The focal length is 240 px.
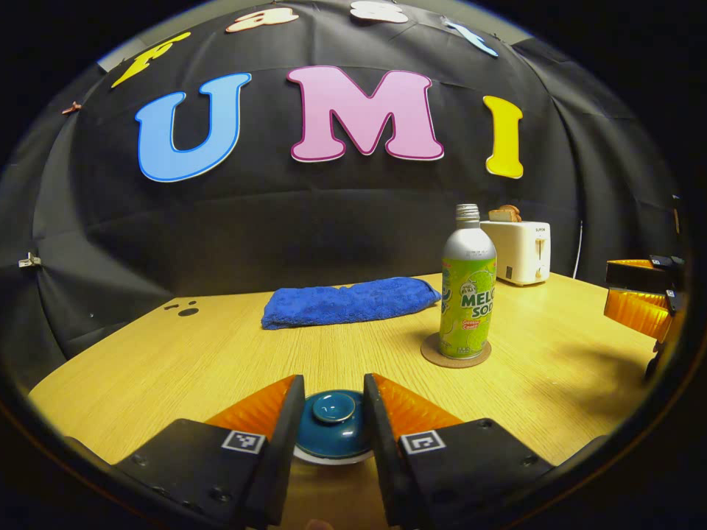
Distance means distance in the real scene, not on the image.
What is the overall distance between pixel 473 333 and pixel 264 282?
0.504 m

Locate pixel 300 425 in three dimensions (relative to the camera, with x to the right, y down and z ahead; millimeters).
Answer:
(-25, 91, 90)

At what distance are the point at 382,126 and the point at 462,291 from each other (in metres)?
0.456

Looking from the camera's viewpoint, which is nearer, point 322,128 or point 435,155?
point 322,128

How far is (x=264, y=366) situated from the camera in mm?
263

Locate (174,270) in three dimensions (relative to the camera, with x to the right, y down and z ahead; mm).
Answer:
(-495, 13, 520)

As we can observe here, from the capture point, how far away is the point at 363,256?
1.921 ft

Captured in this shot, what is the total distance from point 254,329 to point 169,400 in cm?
22.4

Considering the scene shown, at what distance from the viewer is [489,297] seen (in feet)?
0.757

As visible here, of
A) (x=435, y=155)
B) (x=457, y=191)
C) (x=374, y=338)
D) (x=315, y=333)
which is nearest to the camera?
(x=374, y=338)

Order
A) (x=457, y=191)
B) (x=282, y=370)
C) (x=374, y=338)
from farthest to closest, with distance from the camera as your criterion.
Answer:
(x=457, y=191)
(x=374, y=338)
(x=282, y=370)

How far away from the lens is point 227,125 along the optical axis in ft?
1.309

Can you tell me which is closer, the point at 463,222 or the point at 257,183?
the point at 463,222

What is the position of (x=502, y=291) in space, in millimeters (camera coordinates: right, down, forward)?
(346, 66, 463)

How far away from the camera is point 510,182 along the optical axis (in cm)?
53.1

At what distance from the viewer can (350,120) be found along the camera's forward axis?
1.458 feet

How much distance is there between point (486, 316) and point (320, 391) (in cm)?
20.8

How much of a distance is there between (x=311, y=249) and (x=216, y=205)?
10.42 inches

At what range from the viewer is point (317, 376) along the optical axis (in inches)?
9.66

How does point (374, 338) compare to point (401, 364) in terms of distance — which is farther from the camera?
point (374, 338)

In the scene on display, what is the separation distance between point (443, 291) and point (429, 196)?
1.245 feet

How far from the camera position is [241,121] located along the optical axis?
0.406 meters

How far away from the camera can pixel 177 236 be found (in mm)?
482
